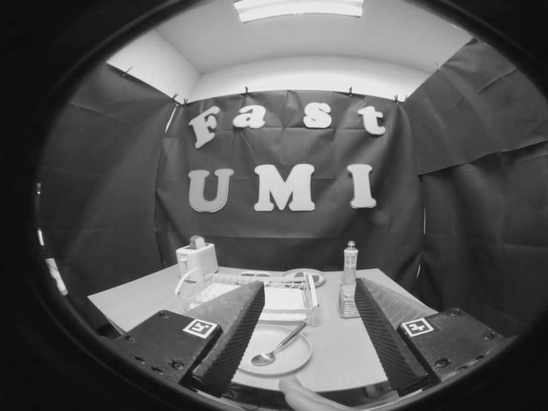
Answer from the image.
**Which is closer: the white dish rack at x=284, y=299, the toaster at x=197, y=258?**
white dish rack

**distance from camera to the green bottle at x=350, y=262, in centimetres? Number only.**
68.3

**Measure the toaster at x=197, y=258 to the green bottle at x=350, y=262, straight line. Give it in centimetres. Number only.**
65.0

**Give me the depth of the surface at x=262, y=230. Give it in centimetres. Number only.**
104.4

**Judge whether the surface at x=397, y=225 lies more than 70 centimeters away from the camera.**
yes

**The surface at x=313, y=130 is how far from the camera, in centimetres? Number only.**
107.5

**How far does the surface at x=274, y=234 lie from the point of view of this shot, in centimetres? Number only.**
103.2

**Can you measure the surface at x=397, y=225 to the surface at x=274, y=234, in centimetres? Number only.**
73.9

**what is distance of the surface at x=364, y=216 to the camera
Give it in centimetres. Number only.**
96.8

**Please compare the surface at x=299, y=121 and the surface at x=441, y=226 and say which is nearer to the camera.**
surface at x=441, y=226

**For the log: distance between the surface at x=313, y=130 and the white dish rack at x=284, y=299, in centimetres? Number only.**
108.3

